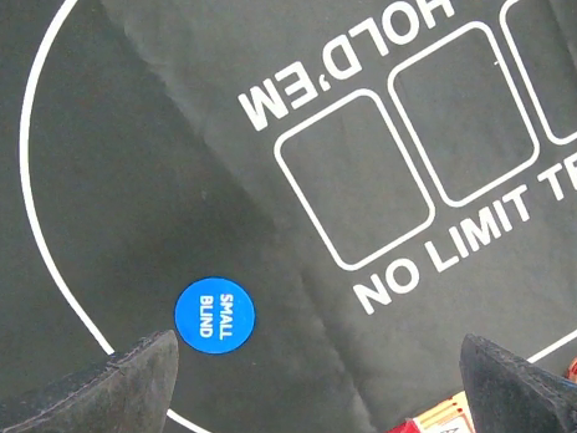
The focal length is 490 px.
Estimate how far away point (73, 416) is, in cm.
9.0
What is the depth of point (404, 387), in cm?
33.9
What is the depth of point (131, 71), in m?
0.27
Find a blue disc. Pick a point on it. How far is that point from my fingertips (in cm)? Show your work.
Where the fingertips would meet: at (317, 344), depth ~ 14.9 cm
Blue disc: at (215, 312), depth ~ 30.6 cm
Ahead = object depth - fingertip depth = 30.6 - 14.9 = 15.7 cm
Right of the fingertips ~ -6.6 cm
Down from the fingertips ~ -0.1 cm
Distance = sqrt(ahead**2 + right**2 + down**2) = sqrt(15.7**2 + (-6.6)**2 + (-0.1)**2) = 17.0 cm
